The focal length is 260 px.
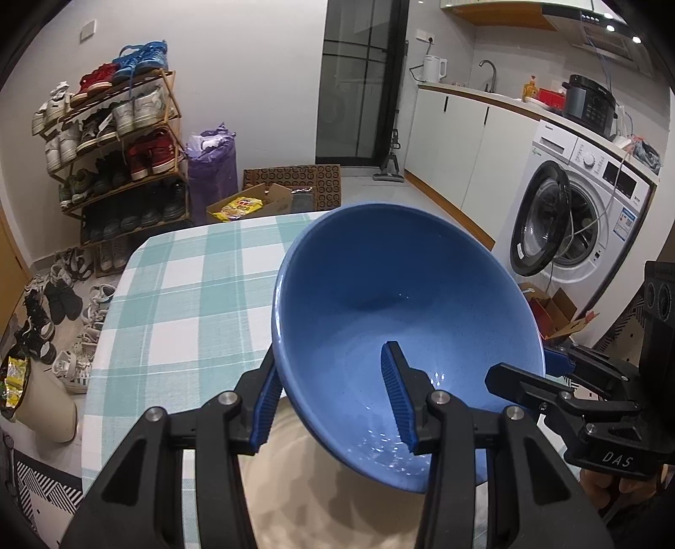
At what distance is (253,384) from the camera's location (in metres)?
0.085

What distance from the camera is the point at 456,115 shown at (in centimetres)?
132.0

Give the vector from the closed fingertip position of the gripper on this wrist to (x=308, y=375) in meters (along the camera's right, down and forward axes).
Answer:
(-0.013, 0.012, -0.009)

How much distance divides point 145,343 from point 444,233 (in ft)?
1.260

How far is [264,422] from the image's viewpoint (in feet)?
0.254

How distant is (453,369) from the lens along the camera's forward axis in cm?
17.0

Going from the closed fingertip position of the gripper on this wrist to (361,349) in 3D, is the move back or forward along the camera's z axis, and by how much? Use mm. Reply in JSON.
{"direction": "forward", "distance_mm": 37}

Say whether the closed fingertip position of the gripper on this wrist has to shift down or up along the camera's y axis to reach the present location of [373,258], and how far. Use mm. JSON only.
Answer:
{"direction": "up", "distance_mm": 50}

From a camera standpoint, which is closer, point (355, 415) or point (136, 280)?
point (355, 415)

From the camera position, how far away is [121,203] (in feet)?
2.881

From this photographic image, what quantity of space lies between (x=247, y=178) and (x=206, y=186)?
1.037 ft

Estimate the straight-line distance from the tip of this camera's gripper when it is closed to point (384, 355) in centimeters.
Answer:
2.7

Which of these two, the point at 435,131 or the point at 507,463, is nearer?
the point at 507,463

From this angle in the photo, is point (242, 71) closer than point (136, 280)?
No

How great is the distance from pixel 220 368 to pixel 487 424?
11.51 inches

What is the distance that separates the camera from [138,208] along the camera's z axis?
89.3cm

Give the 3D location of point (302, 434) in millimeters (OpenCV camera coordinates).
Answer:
(-33, 152, 222)

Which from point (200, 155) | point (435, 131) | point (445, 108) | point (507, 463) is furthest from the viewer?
point (435, 131)

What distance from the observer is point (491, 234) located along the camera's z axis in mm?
1316

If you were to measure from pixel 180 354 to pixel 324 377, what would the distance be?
0.813ft

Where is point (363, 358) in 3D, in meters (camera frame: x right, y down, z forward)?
(0.018, 0.052, 0.165)

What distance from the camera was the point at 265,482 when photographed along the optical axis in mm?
179

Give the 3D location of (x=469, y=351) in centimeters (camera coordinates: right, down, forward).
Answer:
(10.0, 5.3, 17.0)

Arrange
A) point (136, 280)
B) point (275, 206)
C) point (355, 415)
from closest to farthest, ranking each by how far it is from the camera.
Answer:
point (355, 415) → point (136, 280) → point (275, 206)

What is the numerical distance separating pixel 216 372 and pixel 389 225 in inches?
10.03

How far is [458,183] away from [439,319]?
1647 mm

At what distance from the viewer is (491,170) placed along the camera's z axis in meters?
1.189
